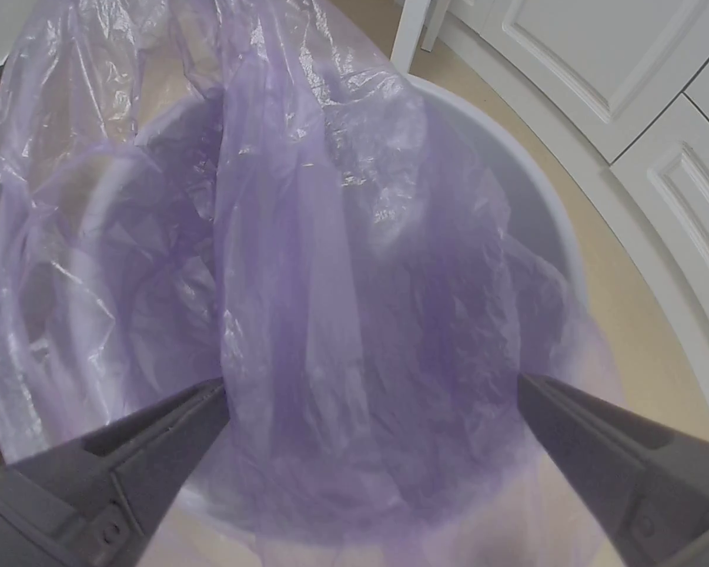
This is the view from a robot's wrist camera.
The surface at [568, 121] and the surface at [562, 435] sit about 23.8 in from each other.
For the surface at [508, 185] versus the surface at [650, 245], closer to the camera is the surface at [508, 185].
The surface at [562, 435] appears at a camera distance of 2.7 in.
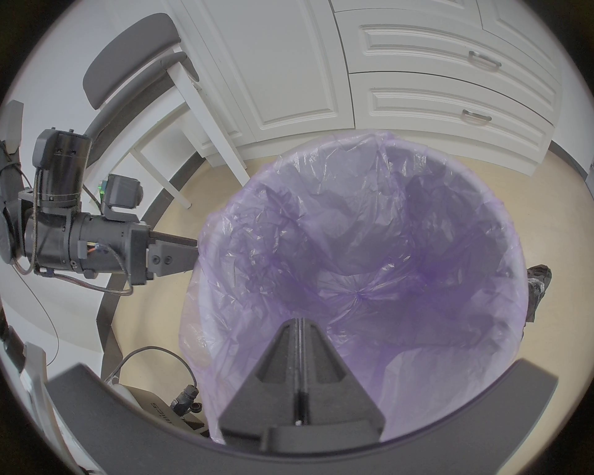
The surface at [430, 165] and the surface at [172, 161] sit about 46.3 in from each other.
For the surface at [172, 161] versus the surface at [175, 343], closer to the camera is the surface at [175, 343].
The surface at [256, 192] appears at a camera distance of 5.8 in.
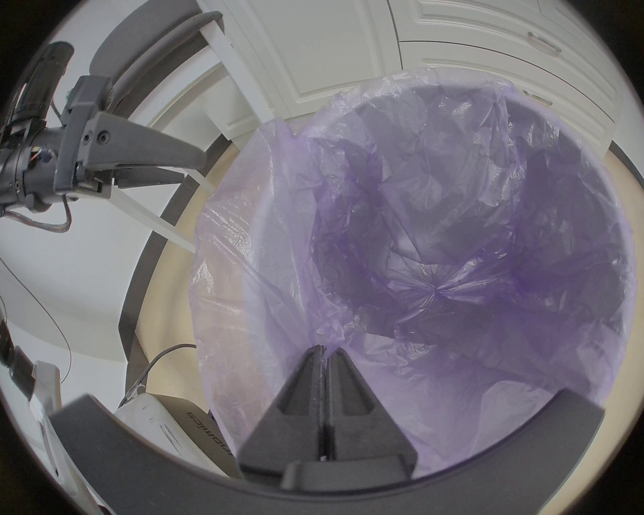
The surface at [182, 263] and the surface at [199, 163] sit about 25.9 in from each other.
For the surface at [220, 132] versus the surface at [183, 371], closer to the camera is the surface at [183, 371].
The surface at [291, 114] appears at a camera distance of 20.6 in.
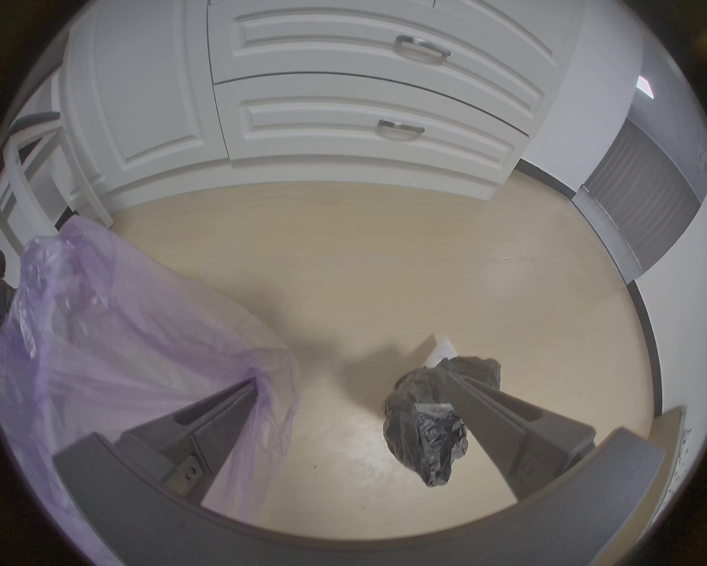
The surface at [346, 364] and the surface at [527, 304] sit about 16.9 in from each other.
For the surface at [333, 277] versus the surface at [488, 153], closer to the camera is the surface at [333, 277].
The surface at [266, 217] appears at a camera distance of 15.1 in.
